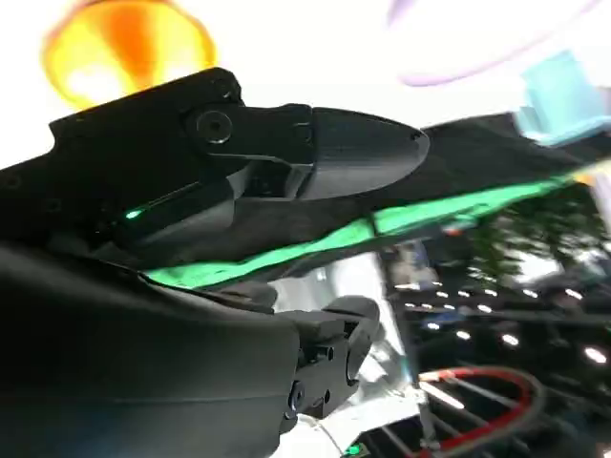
The spot at (69, 93) closer than 0.5 feet to the lens?
A. No B. Yes
A.

What's the camera's distance to the spot at (607, 247)?
A. 12 feet B. 6 feet C. 21 feet D. 4 feet
A.

What's the distance from my viewpoint to the spot at (514, 379)?
A. 8 feet B. 4 feet C. 15 feet
C.

Can you tell how far the spot at (519, 428) is from the camera?
A. 4 feet B. 8 feet C. 6 feet D. 13 feet
D.

does the spot at (437, 249) sit further than 26 feet away from the lens
A. Yes B. No
B.

